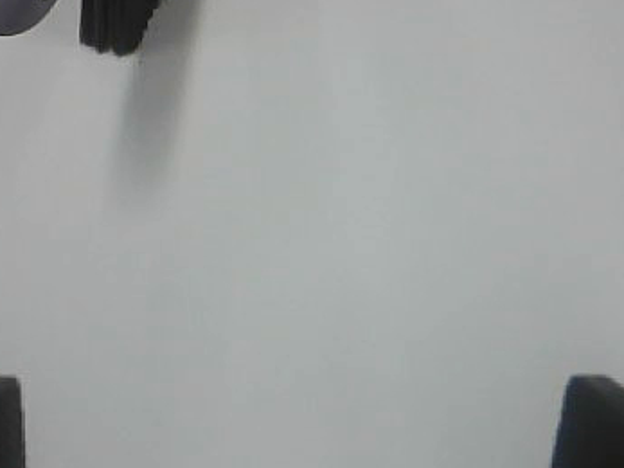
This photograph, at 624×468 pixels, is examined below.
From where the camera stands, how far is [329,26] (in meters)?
0.543

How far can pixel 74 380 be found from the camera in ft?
1.277

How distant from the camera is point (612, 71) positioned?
1.750 feet

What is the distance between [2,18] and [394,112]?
0.757 ft

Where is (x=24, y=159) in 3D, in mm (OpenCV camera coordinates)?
(-149, -39, 464)

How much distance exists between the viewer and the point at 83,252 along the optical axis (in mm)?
430

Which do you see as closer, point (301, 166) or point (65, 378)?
point (65, 378)

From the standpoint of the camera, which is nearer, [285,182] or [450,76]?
[285,182]

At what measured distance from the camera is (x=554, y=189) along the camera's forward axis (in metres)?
0.474

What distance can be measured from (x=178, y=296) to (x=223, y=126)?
112mm

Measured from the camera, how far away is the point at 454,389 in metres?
0.398

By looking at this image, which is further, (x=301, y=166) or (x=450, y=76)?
(x=450, y=76)

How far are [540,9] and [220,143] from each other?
229mm

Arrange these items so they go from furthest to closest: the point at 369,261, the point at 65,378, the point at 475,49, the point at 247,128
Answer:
the point at 475,49, the point at 247,128, the point at 369,261, the point at 65,378

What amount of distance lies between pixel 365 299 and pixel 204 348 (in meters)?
0.079

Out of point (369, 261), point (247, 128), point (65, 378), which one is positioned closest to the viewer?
point (65, 378)

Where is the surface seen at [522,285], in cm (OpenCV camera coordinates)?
(10.1, 2.4, 43.5)

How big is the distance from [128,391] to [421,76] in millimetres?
251

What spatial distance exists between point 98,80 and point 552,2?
286 millimetres

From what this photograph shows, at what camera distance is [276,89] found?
507 millimetres

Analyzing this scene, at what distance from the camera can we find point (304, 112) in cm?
49.7

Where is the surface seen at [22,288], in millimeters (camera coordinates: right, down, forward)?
(-134, 25, 416)

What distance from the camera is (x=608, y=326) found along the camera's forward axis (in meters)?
0.424
